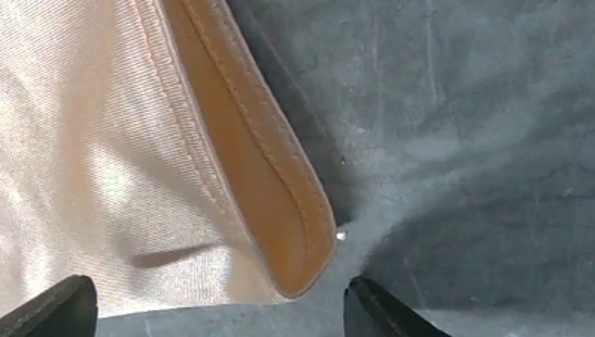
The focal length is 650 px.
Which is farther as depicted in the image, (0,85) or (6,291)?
(6,291)

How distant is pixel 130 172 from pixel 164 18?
0.04 metres

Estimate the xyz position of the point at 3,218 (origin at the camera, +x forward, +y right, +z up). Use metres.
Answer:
(0.184, -0.087, -0.015)

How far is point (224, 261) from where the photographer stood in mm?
155

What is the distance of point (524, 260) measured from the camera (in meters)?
0.13

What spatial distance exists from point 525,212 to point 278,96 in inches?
2.07

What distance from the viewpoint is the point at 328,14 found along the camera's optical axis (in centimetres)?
11.8

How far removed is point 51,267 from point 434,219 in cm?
11.5

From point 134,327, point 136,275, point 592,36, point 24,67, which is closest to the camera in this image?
point 592,36

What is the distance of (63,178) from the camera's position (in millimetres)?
165

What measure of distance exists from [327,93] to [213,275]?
5.8 centimetres

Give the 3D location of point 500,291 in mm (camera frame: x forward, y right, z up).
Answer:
(138, 42, -26)

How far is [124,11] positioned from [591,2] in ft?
0.28

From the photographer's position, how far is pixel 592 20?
104 millimetres

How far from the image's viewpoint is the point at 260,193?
0.461 feet

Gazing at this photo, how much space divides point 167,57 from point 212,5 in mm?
15

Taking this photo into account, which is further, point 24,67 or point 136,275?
point 136,275

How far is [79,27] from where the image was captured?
137mm

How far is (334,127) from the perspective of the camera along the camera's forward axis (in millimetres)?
130

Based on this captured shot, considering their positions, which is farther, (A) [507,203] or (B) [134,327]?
(B) [134,327]

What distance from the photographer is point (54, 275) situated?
0.614ft

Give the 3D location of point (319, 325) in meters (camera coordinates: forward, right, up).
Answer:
(0.165, 0.005, -0.040)

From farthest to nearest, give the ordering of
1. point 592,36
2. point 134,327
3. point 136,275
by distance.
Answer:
point 134,327
point 136,275
point 592,36
